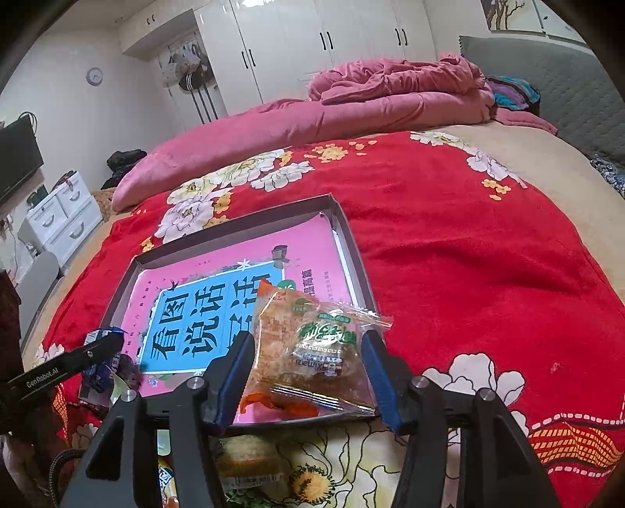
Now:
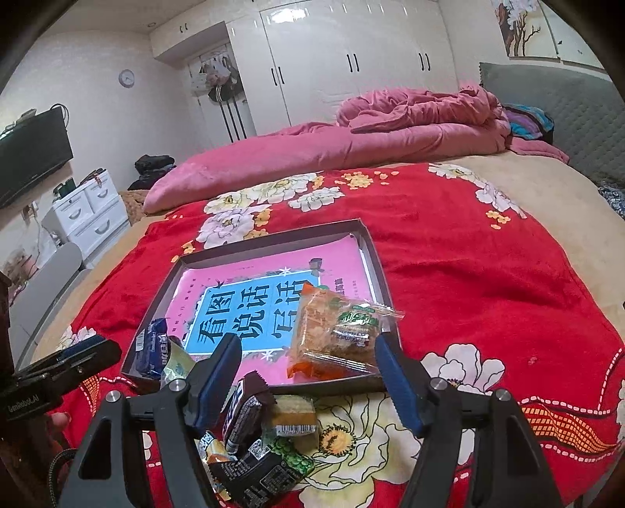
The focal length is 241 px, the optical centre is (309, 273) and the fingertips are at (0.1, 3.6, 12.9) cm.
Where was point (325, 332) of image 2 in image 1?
[284, 352]
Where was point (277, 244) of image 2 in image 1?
[236, 232]
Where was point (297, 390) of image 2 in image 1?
[254, 428]
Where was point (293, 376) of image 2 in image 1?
[246, 410]
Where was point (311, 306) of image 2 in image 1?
[267, 314]
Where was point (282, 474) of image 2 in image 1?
out of view
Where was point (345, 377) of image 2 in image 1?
[314, 416]
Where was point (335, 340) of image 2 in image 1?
[294, 367]
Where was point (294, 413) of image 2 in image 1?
[249, 461]
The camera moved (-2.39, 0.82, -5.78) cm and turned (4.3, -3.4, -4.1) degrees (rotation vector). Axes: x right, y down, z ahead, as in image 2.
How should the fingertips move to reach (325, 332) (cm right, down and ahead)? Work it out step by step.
Same point in image 1: (284, 352)
Lens distortion: small
With the camera's turn undone = (284, 352) rotated by (-4.3, 3.4, 4.1) degrees = (292, 371)
Shift in y = 371 - 332 = 39 px
Pixels from centre = 371 - 273 = 98 px
Depth = (focal length * move down - pixels from centre * move ahead) / shift = (241 * 0.82 - 98 * (-5.78)) / 39 = (197.62 - (-566.44)) / 39 = 764.06 / 39 = 19.6 cm
Right of the camera = (x - centre x) * depth / focal length = (325 - 309) * 19.6 / 241 = 1.3 cm
Down from the camera = (y - centre y) * depth / focal length = (332 - 273) * 19.6 / 241 = 4.8 cm
From the fingertips = (right, down, depth) - fingertips = (1.3, 4.8, 19.6) - (0.1, 3.6, 12.9) = (1.2, 1.2, 6.7) cm
Between the fingers? no
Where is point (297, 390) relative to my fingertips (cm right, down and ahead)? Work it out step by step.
Same point in image 1: (254, 428)
Lens distortion: too large to triangulate
Estimated depth ~ 17.0 cm
Right of the camera ~ -1.0 cm
Down from the camera ~ 9.0 cm
From the fingertips = (right, down, depth) - fingertips = (-1.0, 9.0, 17.0) - (0.1, 3.6, 12.9) = (-1.1, 5.4, 4.1) cm
Between the fingers? no
